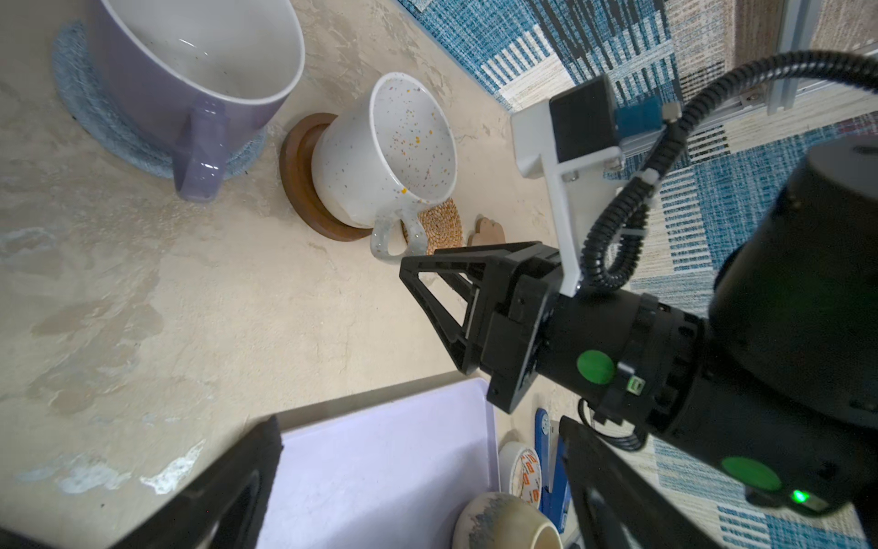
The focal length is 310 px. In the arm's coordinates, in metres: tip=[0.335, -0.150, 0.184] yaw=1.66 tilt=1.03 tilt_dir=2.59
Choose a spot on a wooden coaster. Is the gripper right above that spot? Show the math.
Wooden coaster: pixel (296, 166)
Spot straight below the gripper: (239, 401)
Error right in the picture ≈ 0.010 m
Error up in the picture ≈ 0.166 m
Picture right, in the arm's axes = (cos(yaw), sin(yaw)) = (cos(1.66), sin(1.66)) = (-0.089, 0.996)
Picture up, in the arm's axes = (-sin(yaw), cos(yaw)) = (-0.996, -0.089)
Move = error right × picture right + error up × picture up = 0.010 × (-0.089, 0.996) + 0.166 × (-0.996, -0.089) = (-0.166, -0.005) m
Goal = tip + move = (0.335, -0.150) + (-0.166, -0.005) = (0.169, -0.155) m
Distance to move = √((-0.166)² + (-0.005)²) = 0.166 m
Lined up (within 0.02 m)? 0.166 ≥ 0.02, so no
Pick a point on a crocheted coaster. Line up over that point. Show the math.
Crocheted coaster: pixel (95, 119)
Spot straight below the gripper: (239, 401)
Error right in the picture ≈ -0.100 m
Error up in the picture ≈ 0.146 m
Picture right, in the arm's axes = (cos(yaw), sin(yaw)) = (cos(1.66), sin(1.66)) = (-0.089, 0.996)
Picture up, in the arm's axes = (-sin(yaw), cos(yaw)) = (-0.996, -0.089)
Move = error right × picture right + error up × picture up = -0.100 × (-0.089, 0.996) + 0.146 × (-0.996, -0.089) = (-0.137, -0.113) m
Goal = tip + move = (0.335, -0.150) + (-0.137, -0.113) = (0.198, -0.263) m
Distance to move = √((-0.137)² + (-0.113)²) = 0.178 m
Lined up before moving (within 0.02 m)? 0.178 ≥ 0.02, so no
